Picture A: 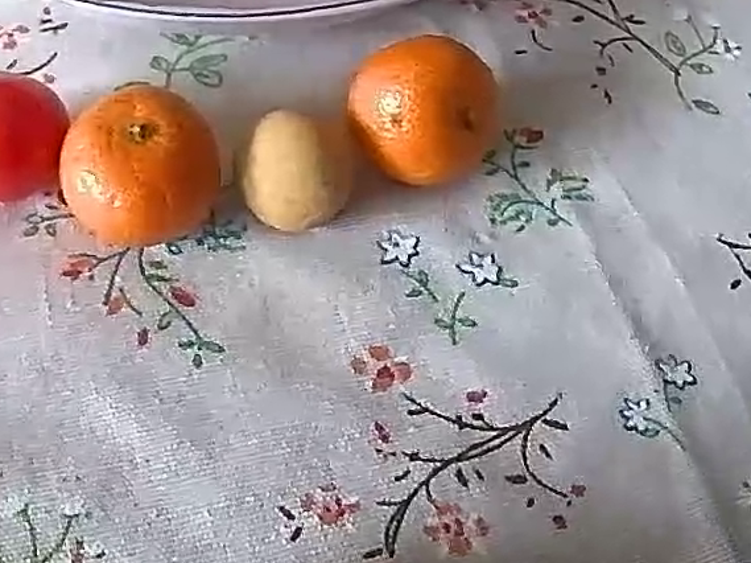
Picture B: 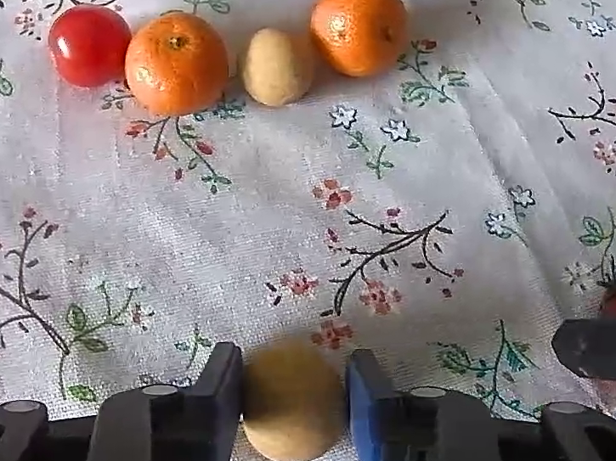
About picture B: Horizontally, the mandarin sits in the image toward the left.
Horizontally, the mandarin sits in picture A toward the left.
